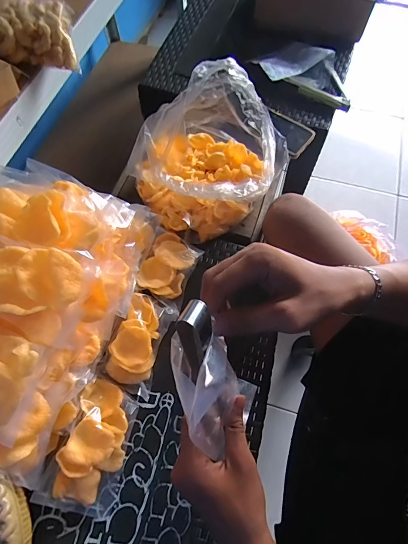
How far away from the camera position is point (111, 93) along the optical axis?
114.7cm

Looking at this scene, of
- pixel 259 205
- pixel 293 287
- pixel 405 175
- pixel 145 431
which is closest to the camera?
pixel 293 287

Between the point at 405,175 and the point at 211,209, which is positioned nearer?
the point at 211,209

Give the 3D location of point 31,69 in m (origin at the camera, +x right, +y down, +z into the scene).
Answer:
(-0.269, -0.316, 0.503)

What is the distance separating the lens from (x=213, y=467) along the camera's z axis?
0.933ft

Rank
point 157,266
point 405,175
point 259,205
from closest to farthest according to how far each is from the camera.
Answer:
1. point 157,266
2. point 259,205
3. point 405,175

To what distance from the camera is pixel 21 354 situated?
0.931 ft

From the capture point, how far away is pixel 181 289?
0.50 metres

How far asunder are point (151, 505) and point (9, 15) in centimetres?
69.1

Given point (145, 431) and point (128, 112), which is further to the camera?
point (128, 112)

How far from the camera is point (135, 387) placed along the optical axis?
449mm

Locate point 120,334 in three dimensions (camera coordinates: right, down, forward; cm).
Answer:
(-11.6, 8.7, 44.9)

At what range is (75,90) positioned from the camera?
3.604 ft

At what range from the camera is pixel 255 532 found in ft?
0.88

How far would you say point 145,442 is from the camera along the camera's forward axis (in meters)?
0.43

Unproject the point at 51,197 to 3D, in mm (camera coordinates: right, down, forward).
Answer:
(-160, -78, 338)

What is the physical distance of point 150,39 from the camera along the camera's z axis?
4.785 ft

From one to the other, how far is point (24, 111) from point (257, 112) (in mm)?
367

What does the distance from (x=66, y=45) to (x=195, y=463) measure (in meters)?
0.58

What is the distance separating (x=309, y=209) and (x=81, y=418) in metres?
0.42

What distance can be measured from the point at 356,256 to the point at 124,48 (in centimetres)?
105.6

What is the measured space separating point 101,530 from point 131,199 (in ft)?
1.65
